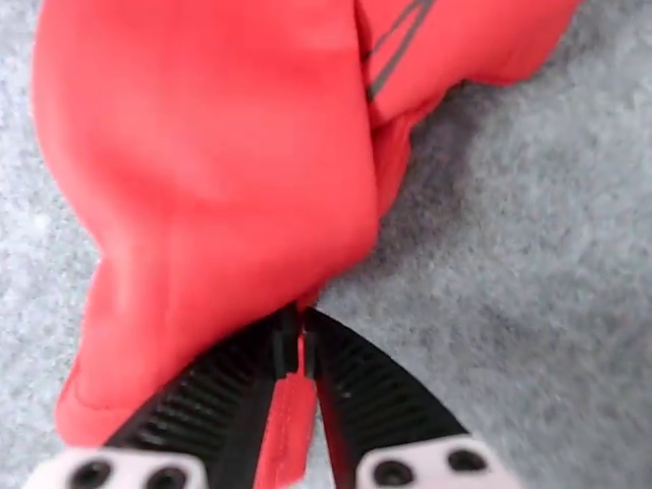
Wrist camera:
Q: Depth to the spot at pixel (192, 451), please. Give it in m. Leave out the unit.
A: 0.079
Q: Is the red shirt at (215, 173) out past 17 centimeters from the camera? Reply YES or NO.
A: NO.
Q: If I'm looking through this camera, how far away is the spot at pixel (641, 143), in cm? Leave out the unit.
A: 12.4
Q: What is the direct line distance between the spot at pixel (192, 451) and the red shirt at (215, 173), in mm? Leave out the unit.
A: 60
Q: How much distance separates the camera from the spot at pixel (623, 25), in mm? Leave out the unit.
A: 123
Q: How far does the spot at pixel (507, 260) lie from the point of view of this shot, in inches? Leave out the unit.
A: 5.2
